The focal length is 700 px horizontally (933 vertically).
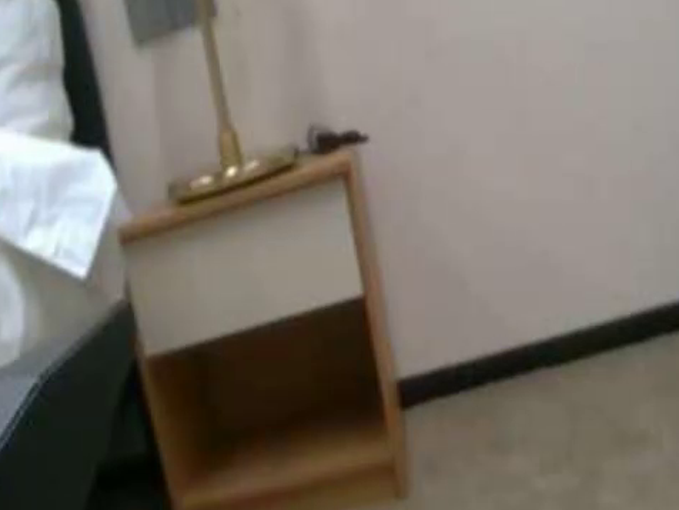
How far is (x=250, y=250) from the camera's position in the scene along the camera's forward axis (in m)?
1.10

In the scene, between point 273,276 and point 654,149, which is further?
point 654,149

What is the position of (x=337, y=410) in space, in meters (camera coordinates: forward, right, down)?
(1.349, -0.003, 0.227)

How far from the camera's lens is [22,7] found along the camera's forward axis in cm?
126.5

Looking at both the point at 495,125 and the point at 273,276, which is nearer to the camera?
the point at 273,276

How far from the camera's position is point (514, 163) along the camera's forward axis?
1395 millimetres

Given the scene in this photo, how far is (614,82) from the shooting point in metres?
1.36

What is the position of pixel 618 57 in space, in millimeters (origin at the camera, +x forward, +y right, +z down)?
(1355, 543, -286)

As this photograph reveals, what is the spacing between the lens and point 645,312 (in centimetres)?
141.5

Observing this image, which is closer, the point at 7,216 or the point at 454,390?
the point at 7,216

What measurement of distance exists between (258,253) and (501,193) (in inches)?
21.74

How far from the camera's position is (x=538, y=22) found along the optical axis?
4.451 ft

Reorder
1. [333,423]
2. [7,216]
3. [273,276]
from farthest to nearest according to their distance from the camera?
[333,423], [273,276], [7,216]

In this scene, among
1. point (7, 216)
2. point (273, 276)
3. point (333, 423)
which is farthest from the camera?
point (333, 423)

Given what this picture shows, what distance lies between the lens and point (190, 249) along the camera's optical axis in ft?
3.62

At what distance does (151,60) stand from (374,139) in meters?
0.45

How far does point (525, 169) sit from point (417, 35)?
29.3 cm

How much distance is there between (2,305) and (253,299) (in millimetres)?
389

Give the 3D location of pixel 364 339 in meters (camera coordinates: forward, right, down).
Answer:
(1.392, 0.051, 0.127)

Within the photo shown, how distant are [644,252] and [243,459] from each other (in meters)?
0.85

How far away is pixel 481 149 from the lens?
4.577ft

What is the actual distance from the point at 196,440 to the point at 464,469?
1.621 ft

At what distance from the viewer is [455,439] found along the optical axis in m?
1.28
